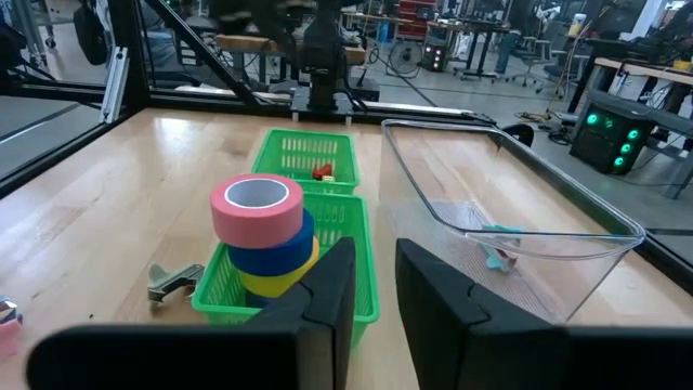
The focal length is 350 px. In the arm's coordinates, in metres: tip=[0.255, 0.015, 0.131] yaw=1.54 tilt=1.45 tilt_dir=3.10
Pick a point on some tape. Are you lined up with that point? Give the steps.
Tape: pixel (256, 200)
Going straight down, the gripper lands: below the image
Offset right in the image ≈ -0.067 m
Offset up in the image ≈ 0.119 m
Image right, in the arm's axes = (cos(yaw), sin(yaw)) = (cos(1.54), sin(1.54)) = (0.031, 1.000)
Image up, in the arm's axes = (-sin(yaw), cos(yaw)) = (-1.000, 0.031)
Move = offset right · image right + offset up · image up = -0.067 · (0.031, 1.000) + 0.119 · (-1.000, 0.031) = (-0.121, -0.063) m
Target = tip + move = (0.255, 0.015) + (-0.121, -0.063) = (0.134, -0.048) m
Distance to move = √((-0.121)² + (-0.063)²) = 0.136 m
Lined up (within 0.02 m)? 0.136 ≥ 0.02, so no
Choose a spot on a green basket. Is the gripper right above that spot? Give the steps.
Green basket: pixel (297, 151)
Going straight down, the gripper lands: below the image
Offset right in the image ≈ -0.068 m
Offset up in the image ≈ 0.369 m
Image right, in the arm's axes = (cos(yaw), sin(yaw)) = (cos(1.54), sin(1.54)) = (0.031, 1.000)
Image up, in the arm's axes = (-sin(yaw), cos(yaw)) = (-1.000, 0.031)
Move = offset right · image right + offset up · image up = -0.068 · (0.031, 1.000) + 0.369 · (-1.000, 0.031) = (-0.371, -0.057) m
Target = tip + move = (0.255, 0.015) + (-0.371, -0.057) = (-0.116, -0.042) m
Distance to move = √((-0.371)² + (-0.057)²) = 0.375 m
Lined up (within 0.02 m)? 0.375 ≥ 0.02, so no
